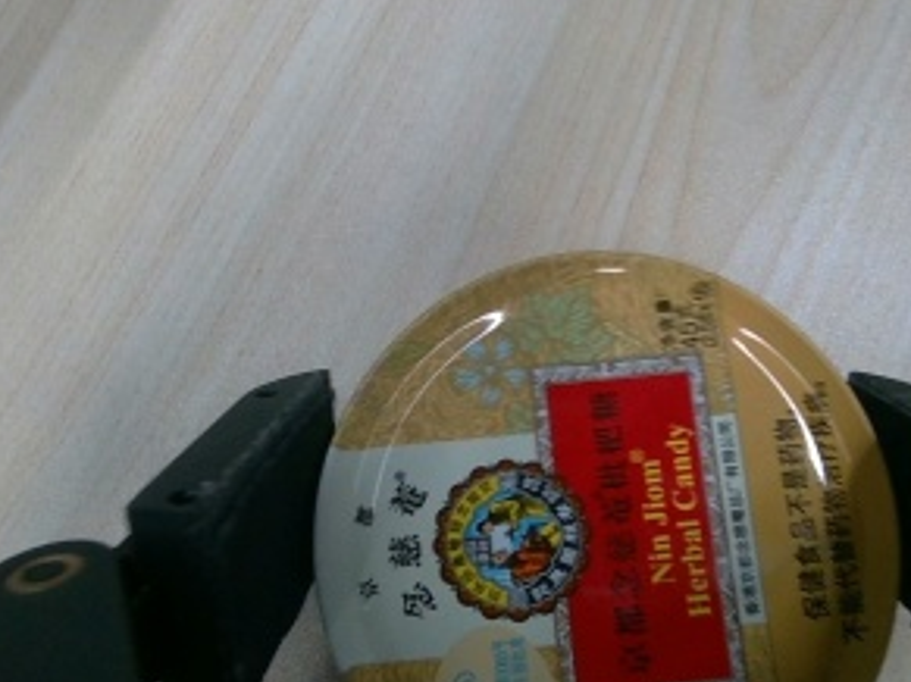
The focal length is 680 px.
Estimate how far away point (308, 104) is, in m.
0.117
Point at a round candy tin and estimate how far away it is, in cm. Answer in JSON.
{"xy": [612, 549], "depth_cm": 8.1}
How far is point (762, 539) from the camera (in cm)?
8.1
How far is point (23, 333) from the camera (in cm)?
10.9
